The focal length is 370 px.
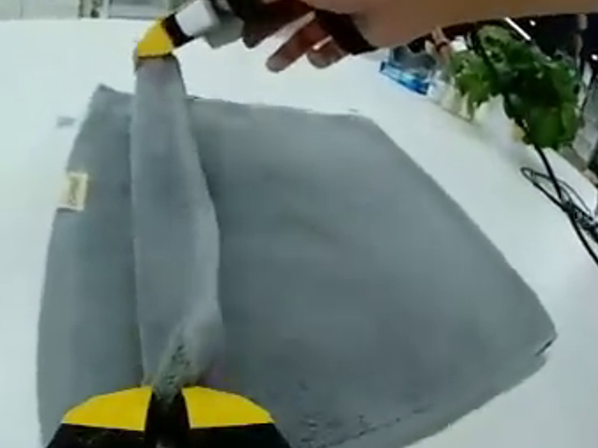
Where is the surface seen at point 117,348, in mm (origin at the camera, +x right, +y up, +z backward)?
(-75, -55, -141)

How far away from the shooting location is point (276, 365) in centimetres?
16.6

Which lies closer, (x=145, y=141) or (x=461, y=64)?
(x=145, y=141)

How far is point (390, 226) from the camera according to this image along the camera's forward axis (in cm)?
30.8

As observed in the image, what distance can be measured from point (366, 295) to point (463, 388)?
8.8cm

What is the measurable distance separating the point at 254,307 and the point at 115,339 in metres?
0.073

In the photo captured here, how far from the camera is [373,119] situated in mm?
574

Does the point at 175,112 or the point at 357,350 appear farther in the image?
the point at 175,112

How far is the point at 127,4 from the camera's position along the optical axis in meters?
1.995

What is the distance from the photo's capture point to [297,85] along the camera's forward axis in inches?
23.60

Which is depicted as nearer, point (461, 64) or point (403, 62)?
point (461, 64)

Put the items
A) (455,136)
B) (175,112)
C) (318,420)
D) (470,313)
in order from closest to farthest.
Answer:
(318,420), (175,112), (470,313), (455,136)

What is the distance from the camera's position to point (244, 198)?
26.7 centimetres

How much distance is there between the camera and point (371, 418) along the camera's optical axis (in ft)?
0.528

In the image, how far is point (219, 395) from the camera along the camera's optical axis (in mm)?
99

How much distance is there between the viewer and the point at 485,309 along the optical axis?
0.266 metres

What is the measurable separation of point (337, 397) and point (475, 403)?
9.7cm

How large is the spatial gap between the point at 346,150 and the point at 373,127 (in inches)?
5.54

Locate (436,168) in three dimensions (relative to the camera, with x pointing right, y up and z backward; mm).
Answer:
(193, 72, -485)

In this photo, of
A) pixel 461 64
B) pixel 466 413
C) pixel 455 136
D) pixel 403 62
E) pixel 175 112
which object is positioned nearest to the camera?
pixel 466 413

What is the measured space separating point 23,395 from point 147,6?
264.9 centimetres

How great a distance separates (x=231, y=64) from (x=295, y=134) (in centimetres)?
29.0

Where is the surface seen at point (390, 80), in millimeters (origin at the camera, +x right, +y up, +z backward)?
(290, 405, -1020)
